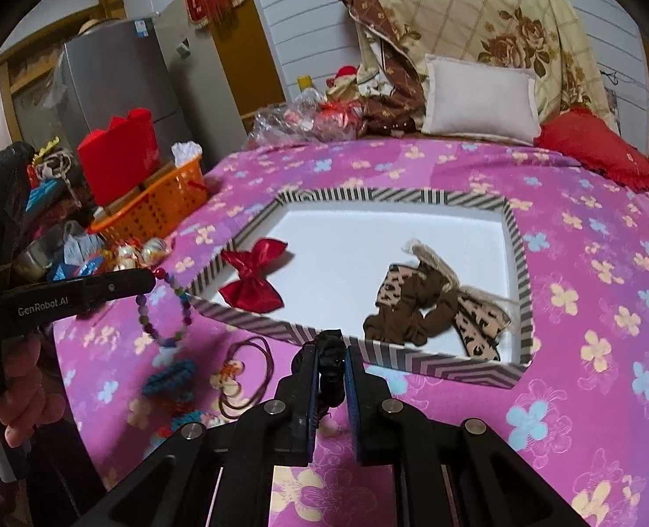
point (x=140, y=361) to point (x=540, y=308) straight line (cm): 44
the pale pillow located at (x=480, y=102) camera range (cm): 65
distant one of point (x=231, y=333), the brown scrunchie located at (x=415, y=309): point (x=231, y=333)
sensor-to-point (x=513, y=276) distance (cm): 21
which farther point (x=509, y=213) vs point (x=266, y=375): point (x=509, y=213)
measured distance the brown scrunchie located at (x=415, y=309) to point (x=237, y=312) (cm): 16
